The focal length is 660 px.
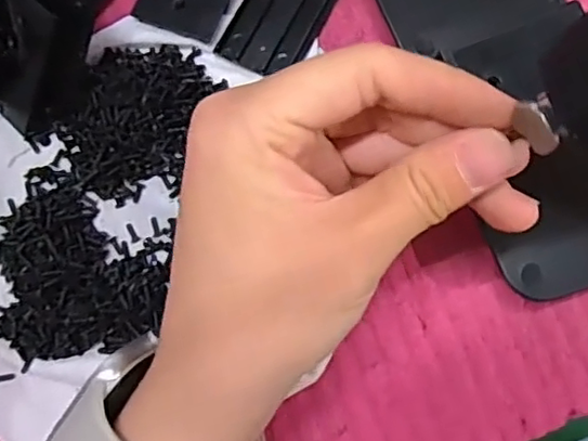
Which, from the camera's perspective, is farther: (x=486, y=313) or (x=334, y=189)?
(x=486, y=313)

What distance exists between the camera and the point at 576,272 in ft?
0.777

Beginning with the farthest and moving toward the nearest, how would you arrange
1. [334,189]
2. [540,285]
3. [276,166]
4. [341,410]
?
[341,410], [540,285], [334,189], [276,166]

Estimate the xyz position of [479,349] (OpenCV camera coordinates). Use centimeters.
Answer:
(7.2, 4.9, 25.6)

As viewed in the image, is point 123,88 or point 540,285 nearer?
point 540,285

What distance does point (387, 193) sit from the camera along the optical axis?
0.578 feet

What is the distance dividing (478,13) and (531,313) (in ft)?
0.393

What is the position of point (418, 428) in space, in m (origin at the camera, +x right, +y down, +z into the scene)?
(0.048, 0.077, 0.257)

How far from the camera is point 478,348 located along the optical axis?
25.6 centimetres

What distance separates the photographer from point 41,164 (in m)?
0.280

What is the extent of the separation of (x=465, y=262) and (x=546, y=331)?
0.131 feet

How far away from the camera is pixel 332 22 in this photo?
0.272m

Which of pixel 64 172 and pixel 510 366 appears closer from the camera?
pixel 510 366

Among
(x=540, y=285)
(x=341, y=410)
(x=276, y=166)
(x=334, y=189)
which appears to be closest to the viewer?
(x=276, y=166)

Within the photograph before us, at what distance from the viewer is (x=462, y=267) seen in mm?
261

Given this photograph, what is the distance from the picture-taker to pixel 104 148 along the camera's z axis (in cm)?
27.0

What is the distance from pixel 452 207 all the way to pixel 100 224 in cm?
15.5

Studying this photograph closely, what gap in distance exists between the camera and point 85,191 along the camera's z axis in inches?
10.92

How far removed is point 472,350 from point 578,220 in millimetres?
64

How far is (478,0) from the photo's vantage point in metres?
0.251

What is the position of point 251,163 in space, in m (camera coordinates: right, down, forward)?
(-0.010, -0.015, 0.172)

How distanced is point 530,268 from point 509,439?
0.218ft

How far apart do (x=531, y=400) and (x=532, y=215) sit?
0.096 meters
